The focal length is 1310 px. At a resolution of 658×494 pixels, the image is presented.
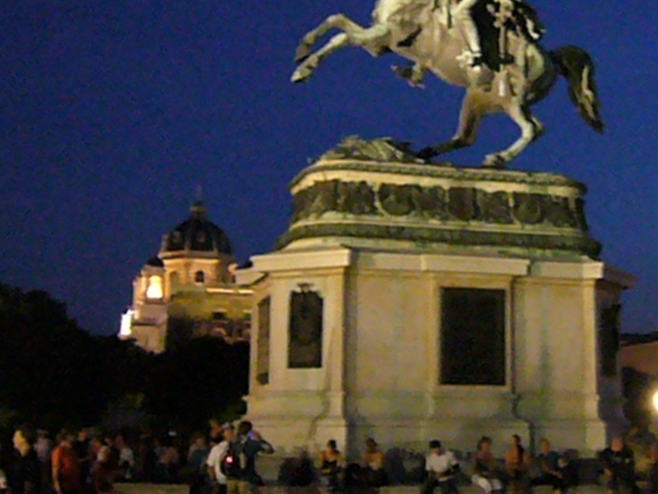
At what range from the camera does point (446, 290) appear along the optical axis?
20.9 metres

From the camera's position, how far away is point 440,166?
21.8m

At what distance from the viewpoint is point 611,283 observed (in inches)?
875

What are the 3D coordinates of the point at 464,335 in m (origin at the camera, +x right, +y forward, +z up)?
(2.16, 20.82, -1.41)

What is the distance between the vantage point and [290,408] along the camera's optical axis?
20446mm

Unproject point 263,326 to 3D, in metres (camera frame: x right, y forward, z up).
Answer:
(-1.10, 22.24, -1.34)

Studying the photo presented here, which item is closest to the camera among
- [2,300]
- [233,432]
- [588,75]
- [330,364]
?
[233,432]

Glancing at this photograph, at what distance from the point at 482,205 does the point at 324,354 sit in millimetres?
3816

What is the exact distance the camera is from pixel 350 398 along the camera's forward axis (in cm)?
2021

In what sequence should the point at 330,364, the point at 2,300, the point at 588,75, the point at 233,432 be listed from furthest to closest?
the point at 2,300 → the point at 588,75 → the point at 330,364 → the point at 233,432

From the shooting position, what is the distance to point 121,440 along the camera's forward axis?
23.0 metres

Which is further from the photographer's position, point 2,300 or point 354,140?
point 2,300

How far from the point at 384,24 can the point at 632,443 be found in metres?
8.49

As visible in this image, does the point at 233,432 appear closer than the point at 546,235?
Yes

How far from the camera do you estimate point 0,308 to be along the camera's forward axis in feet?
254

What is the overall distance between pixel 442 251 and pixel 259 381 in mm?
3855

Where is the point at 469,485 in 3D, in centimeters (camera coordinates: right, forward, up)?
(197, 1836, -333)

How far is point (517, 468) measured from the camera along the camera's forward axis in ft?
60.0

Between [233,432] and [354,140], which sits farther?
[354,140]

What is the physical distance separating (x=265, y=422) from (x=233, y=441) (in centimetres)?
421

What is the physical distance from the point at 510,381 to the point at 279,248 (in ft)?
14.7

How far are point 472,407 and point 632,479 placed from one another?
4150mm

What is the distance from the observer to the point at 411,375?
20623 mm
